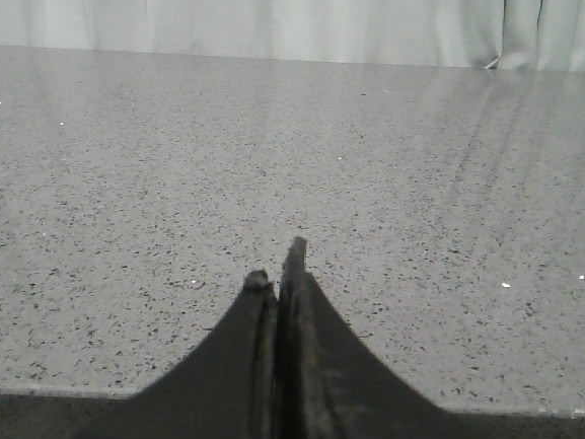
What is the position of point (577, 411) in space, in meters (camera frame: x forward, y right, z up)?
(0.194, 0.107, -0.072)

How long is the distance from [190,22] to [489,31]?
17.37 inches

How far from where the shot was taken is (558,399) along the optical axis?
0.198 metres

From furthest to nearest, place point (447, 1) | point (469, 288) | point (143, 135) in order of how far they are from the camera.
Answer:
point (447, 1) → point (143, 135) → point (469, 288)

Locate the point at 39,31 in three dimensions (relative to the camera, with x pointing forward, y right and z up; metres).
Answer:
(0.737, -0.382, 0.283)

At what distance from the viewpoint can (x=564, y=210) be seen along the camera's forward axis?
342 mm

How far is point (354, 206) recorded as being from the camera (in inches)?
13.11

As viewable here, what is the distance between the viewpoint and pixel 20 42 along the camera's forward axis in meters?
0.745

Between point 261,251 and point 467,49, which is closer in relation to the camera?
point 261,251

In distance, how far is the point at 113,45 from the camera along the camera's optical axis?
74.3cm

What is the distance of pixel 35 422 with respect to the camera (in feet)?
0.627

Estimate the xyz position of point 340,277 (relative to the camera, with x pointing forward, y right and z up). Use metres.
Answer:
(0.262, 0.025, -0.030)

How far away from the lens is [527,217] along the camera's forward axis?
1.086ft

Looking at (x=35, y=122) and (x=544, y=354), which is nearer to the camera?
(x=544, y=354)

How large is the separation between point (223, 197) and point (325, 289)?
0.117 metres

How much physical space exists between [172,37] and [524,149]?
52.6 cm

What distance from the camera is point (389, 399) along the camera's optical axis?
2.77 inches

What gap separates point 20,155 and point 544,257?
0.373 meters

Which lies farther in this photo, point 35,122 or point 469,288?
point 35,122

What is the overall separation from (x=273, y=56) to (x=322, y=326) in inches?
28.10

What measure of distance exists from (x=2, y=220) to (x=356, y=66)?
0.562m

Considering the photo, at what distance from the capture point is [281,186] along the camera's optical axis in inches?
14.02

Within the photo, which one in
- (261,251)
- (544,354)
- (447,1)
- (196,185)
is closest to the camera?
(544,354)
